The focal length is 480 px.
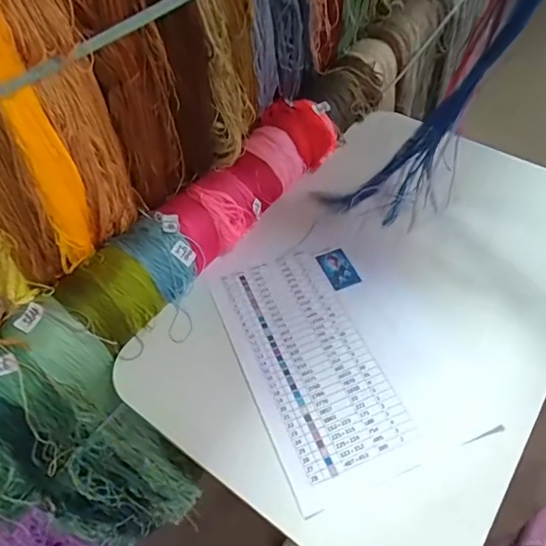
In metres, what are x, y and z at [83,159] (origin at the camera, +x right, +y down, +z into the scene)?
(-0.178, -0.106, 0.454)

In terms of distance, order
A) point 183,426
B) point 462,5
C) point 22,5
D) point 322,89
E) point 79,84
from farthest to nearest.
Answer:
point 462,5 → point 322,89 → point 183,426 → point 79,84 → point 22,5

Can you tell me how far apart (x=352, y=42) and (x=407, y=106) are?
17.9 cm

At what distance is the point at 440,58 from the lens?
85.4 cm

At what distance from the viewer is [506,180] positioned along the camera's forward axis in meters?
0.63

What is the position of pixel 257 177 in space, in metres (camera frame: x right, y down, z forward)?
(-0.020, -0.118, 0.599)

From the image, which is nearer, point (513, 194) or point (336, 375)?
point (336, 375)

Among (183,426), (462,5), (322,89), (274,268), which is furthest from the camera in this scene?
(462,5)

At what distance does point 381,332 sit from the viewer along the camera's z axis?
531 mm

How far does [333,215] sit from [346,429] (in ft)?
0.92

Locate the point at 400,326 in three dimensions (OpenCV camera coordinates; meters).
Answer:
(0.141, 0.059, 0.536)

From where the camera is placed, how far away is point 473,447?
44.9 cm

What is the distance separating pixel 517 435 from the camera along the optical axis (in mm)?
449

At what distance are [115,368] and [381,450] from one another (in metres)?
0.28

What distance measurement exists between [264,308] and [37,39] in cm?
33.2

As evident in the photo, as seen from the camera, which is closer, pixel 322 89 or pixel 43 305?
pixel 43 305

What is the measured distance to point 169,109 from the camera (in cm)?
51.9

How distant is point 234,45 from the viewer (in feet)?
1.74

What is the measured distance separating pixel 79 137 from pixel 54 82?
2.04 inches

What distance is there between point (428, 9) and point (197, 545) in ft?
3.86

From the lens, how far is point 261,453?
45.5cm

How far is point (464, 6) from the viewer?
794 millimetres
